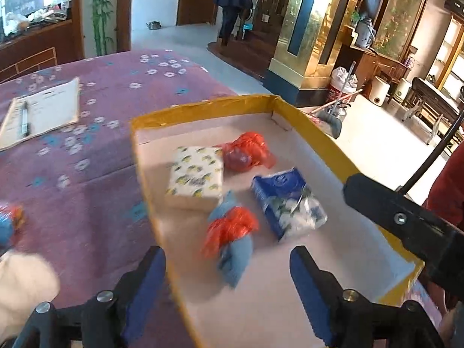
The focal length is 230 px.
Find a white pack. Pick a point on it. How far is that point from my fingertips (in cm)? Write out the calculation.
Where the fingertips would meet: pixel (227, 249), depth ≈ 13.1 cm
White pack: pixel (195, 176), depth ≈ 23.4 cm
Ahead = object depth - fingertip depth = 23.4 - 13.1 = 10.3 cm
Right of the fingertips ≈ -3.2 cm
Down from the fingertips ≈ -4.8 cm
Straight-line distance = √(ahead² + right² + down²) = √(10.3² + (-3.2)² + (-4.8)²) = 11.8 cm
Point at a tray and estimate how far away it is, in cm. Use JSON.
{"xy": [322, 146], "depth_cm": 29.5}
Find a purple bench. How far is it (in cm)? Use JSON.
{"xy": [97, 168], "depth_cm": 25.8}
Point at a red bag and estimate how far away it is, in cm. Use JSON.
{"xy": [247, 152], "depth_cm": 26.2}
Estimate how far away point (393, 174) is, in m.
1.72
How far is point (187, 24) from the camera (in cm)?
386.0
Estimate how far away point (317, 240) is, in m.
0.23
